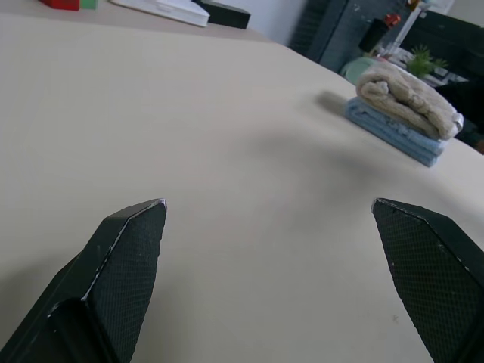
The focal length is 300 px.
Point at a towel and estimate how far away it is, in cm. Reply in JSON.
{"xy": [420, 147], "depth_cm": 42.3}
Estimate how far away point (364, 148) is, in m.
0.386
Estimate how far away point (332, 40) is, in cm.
111.1
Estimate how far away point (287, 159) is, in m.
0.275
